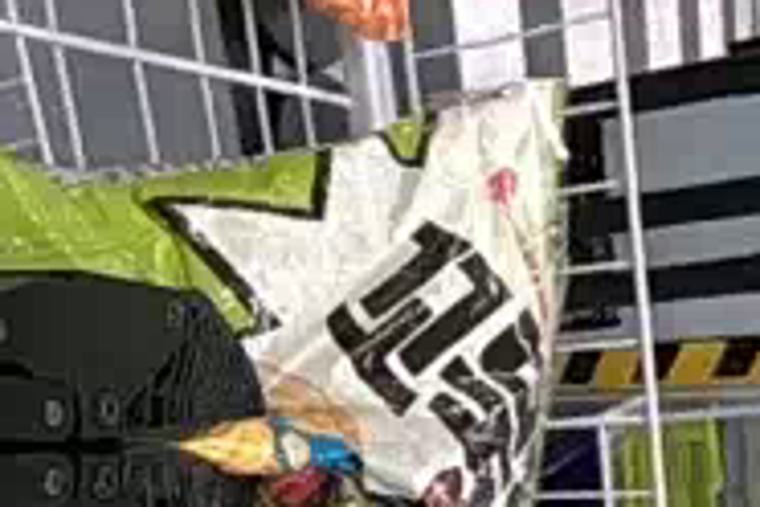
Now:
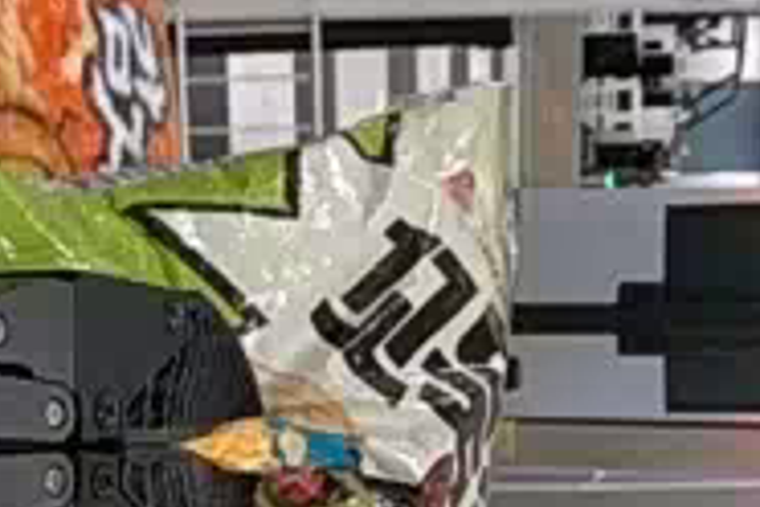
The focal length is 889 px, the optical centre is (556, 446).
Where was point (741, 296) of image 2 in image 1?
out of view
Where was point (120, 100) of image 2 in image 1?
out of view
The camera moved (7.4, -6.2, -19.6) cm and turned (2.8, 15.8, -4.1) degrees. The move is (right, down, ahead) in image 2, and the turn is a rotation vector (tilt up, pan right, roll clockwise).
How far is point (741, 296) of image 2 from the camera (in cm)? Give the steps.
Same point in image 1: out of view, so can't triangulate
Estimated depth ≈ 136.0 cm
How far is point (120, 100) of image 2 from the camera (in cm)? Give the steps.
Same point in image 1: out of view, so can't triangulate
Estimated depth ≈ 35.1 cm
